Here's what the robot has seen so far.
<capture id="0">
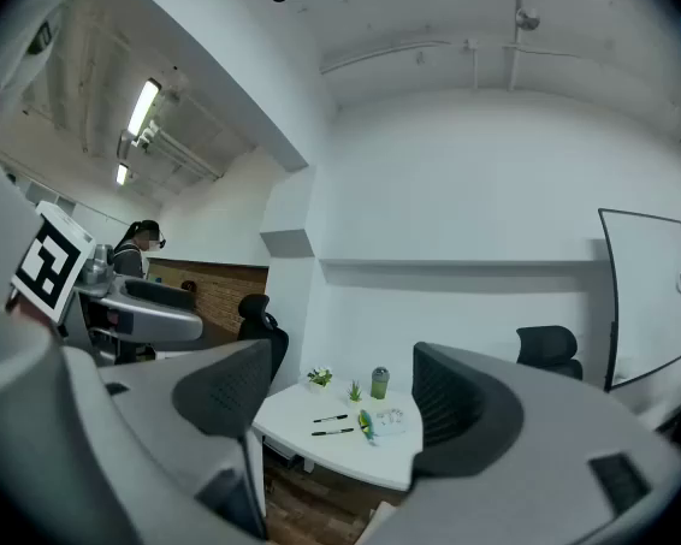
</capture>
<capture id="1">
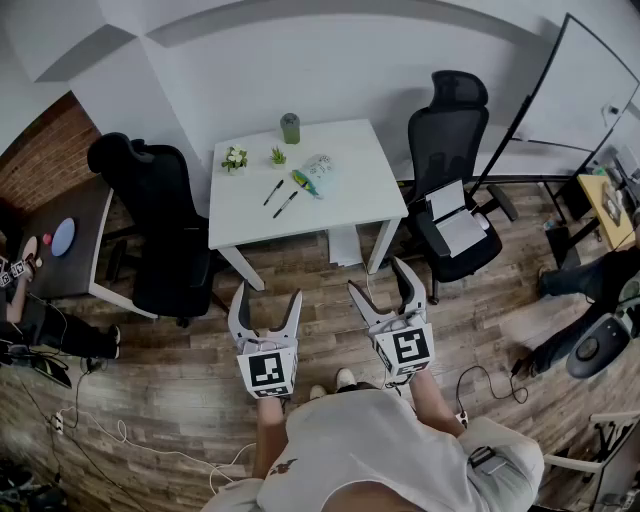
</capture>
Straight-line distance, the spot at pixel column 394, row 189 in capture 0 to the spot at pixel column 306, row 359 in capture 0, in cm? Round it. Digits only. 119
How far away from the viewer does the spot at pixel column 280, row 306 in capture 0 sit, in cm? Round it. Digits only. 118
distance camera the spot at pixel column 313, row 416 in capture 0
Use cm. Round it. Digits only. 60
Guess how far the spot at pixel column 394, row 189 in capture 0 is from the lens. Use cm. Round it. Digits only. 104
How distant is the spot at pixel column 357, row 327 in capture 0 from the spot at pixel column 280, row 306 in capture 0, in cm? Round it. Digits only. 52
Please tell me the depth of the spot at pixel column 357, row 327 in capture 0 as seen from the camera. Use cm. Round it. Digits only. 113
